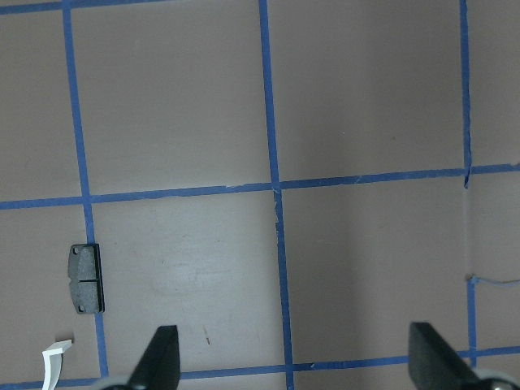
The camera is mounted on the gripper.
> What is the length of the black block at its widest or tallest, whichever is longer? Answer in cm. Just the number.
9.0
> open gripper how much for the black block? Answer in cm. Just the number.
4.2
